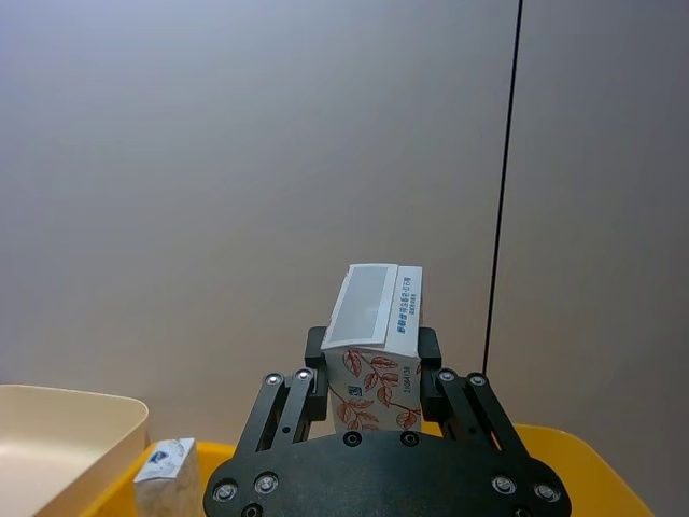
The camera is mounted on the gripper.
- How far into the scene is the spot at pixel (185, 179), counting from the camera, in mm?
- 491 mm
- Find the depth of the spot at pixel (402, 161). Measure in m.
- 0.462 m
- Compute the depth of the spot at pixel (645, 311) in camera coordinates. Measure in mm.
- 448 mm
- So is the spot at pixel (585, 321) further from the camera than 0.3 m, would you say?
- yes
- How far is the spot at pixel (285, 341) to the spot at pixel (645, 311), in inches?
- 15.6 in
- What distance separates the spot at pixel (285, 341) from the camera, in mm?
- 499 mm
